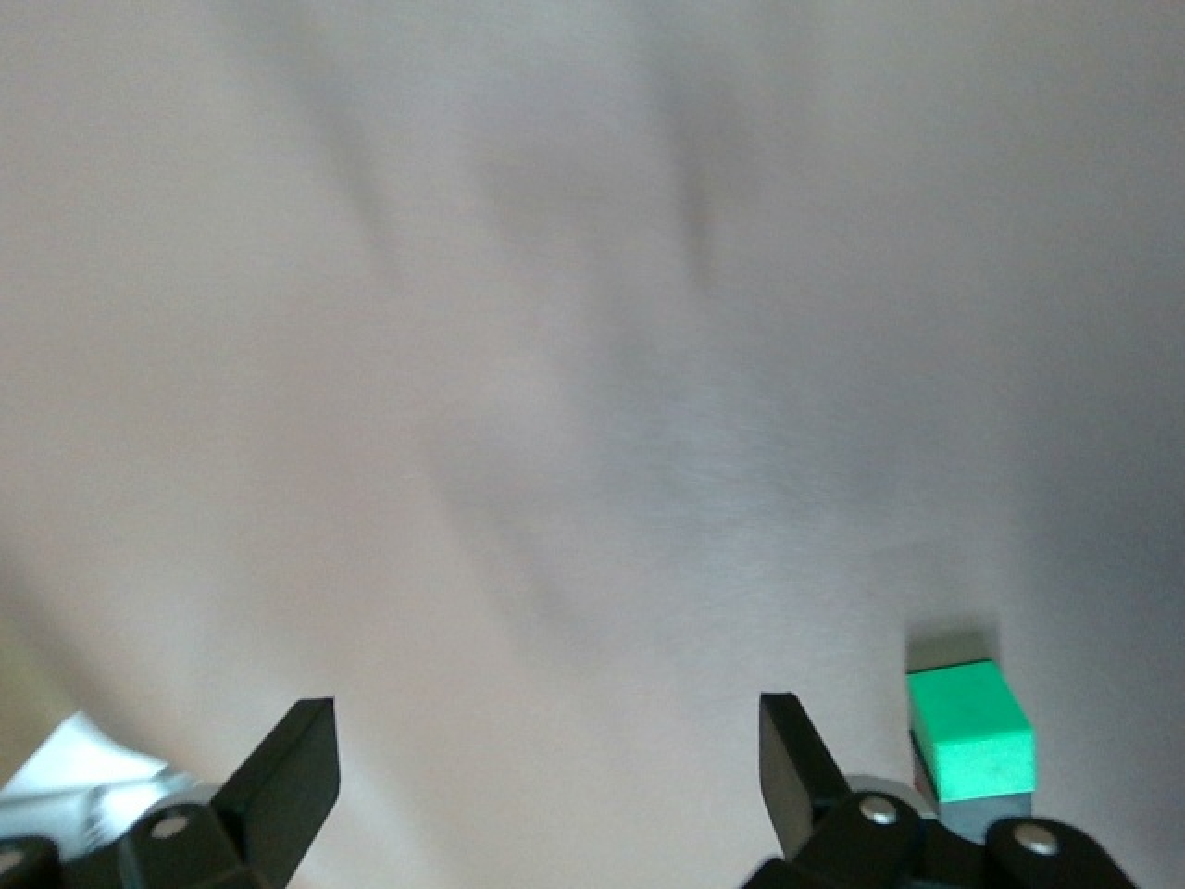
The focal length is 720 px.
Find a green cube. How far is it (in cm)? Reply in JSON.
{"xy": [972, 732], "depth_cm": 26.0}
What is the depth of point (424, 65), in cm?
19.7
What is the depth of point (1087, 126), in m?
0.195
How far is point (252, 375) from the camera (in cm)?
24.3
